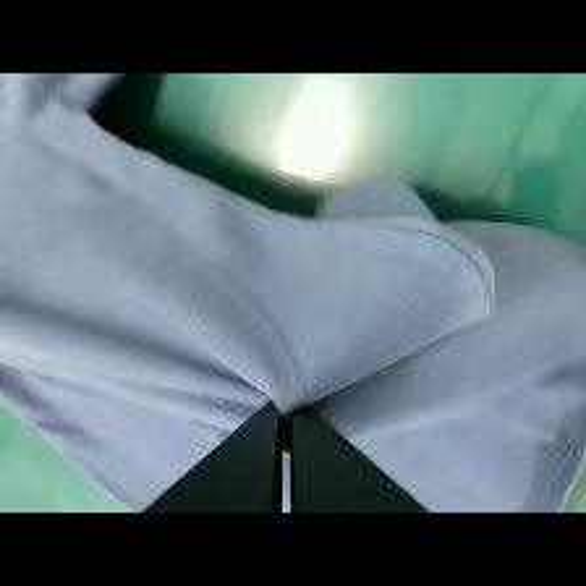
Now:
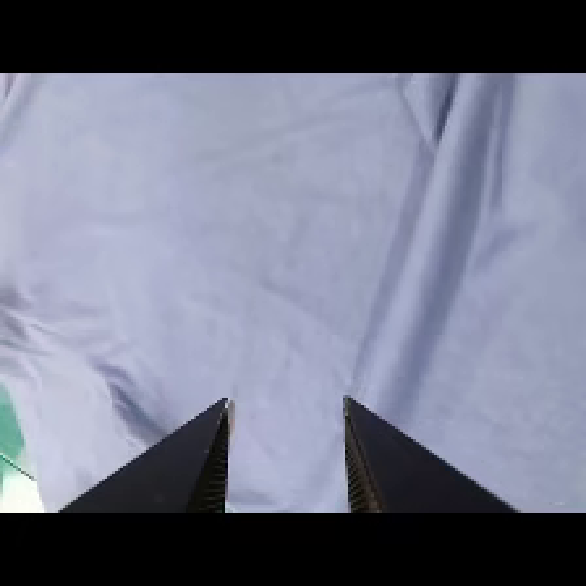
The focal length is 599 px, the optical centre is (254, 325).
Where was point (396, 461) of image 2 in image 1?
on the gripper
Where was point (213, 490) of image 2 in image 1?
on the gripper
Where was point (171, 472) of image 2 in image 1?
on the gripper
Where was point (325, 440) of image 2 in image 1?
hidden
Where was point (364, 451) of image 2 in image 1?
on the gripper
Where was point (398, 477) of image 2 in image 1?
on the gripper
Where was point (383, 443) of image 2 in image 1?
on the gripper
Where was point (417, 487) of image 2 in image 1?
on the gripper
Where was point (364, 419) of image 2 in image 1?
on the gripper
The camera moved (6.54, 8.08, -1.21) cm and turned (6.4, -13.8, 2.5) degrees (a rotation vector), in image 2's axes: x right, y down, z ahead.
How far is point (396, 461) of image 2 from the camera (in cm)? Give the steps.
Same point in image 1: it moves with the camera, so can't triangulate
Depth by eye ≈ 12.2 cm
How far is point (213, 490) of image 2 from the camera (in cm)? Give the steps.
Same point in image 1: it moves with the camera, so can't triangulate
Depth by eye ≈ 14.3 cm
